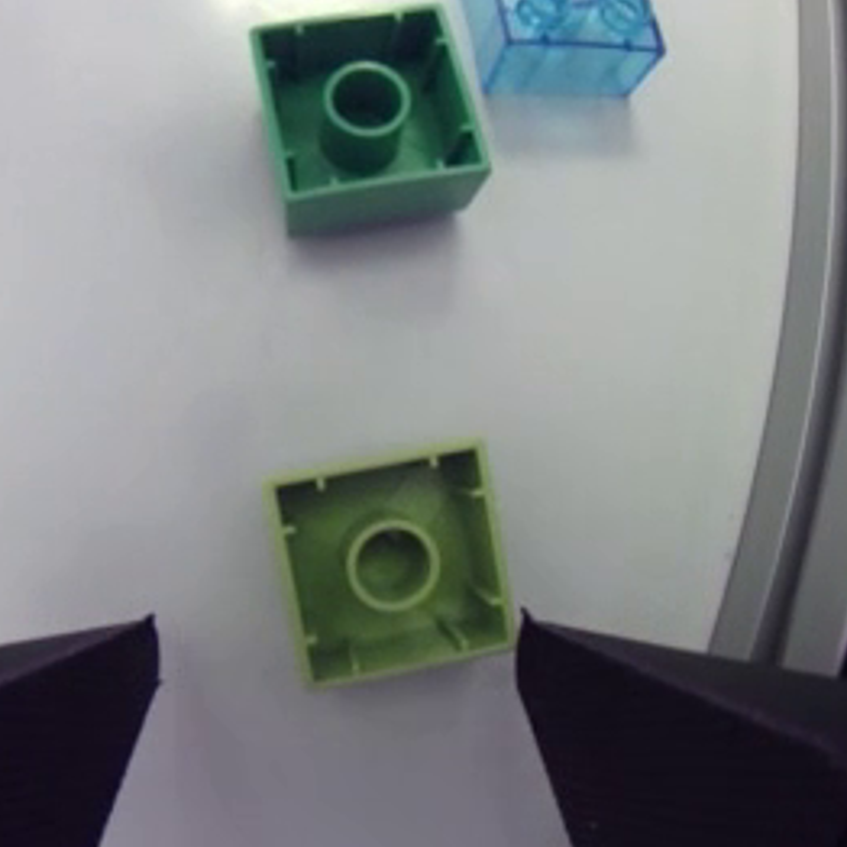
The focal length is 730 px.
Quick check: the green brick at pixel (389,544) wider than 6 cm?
No.

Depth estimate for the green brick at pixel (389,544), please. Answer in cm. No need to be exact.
Somewhere near 11 cm.

